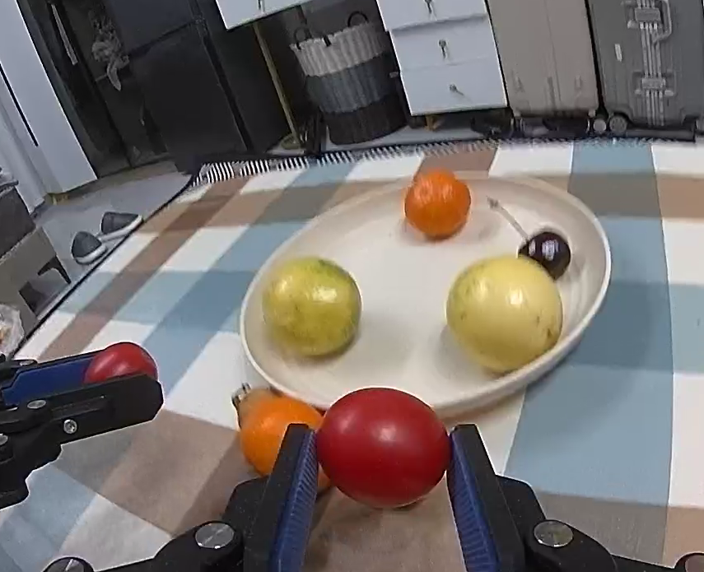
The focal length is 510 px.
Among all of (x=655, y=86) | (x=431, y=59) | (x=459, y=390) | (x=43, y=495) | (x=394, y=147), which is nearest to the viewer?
(x=459, y=390)

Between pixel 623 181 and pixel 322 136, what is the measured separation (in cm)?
180.7

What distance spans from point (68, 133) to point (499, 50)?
2.501 meters

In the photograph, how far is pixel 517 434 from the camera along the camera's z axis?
0.191 meters

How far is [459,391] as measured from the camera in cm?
21.5

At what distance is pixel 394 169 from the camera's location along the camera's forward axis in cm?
43.3

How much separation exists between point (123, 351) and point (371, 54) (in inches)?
67.65

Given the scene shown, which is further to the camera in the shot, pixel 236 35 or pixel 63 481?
pixel 236 35

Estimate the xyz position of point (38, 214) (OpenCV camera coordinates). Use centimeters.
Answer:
(-222.7, -53.9, 306.9)

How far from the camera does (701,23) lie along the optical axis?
39.77 inches

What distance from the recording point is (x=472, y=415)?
20.6 cm

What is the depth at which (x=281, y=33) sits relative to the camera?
6.257 feet

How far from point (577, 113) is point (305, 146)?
1.044 metres

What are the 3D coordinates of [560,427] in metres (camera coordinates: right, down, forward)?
(0.084, 0.057, 0.186)

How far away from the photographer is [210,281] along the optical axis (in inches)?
14.84

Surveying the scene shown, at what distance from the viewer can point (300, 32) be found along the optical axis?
1874 millimetres

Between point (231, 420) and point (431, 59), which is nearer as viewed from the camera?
point (231, 420)

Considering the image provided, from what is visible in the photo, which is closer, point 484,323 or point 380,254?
point 484,323

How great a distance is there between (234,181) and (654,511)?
1.678ft

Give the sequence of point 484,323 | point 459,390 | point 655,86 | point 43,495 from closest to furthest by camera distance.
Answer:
point 484,323 → point 459,390 → point 43,495 → point 655,86

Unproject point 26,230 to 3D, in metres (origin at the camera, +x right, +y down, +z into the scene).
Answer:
(-1.202, -0.222, 1.583)

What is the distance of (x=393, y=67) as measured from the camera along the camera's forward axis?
5.695 ft

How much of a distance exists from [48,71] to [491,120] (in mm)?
2444
